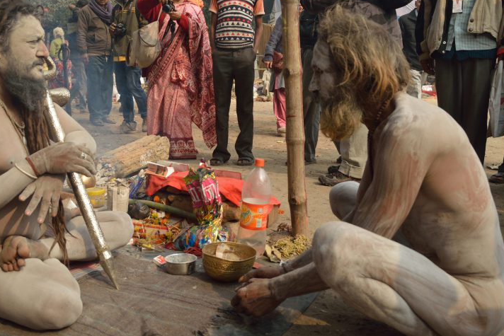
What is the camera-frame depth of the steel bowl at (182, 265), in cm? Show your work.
Edge pixels: (163, 264), (195, 264)
Actual size across the view ≈ 20.5 cm
Apparent size = 195 - 163 = 32 px
Focal length ≈ 550 px
Depth = focal length · actual size / apparent size = 550 · 20.5 / 32 = 352.3 cm
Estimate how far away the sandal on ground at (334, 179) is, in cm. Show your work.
Edge pixels: (319, 184), (353, 178)
Actual size across the view ≈ 36.6 cm
Apparent size = √((353 - 319)² + (184 - 178)²) = 35 px
Depth = focal length · actual size / apparent size = 550 · 36.6 / 35 = 575.1 cm
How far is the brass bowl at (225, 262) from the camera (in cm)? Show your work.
Edge pixels: (201, 257), (256, 257)
Actual size across the view ≈ 33.4 cm
Apparent size = 256 - 201 = 55 px
Depth = focal length · actual size / apparent size = 550 · 33.4 / 55 = 334.0 cm
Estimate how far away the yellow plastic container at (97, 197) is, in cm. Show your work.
Edge pixels: (96, 186), (96, 208)
Actual size across the view ≈ 18.8 cm
Apparent size = 208 - 186 = 22 px
Depth = focal length · actual size / apparent size = 550 · 18.8 / 22 = 470.0 cm
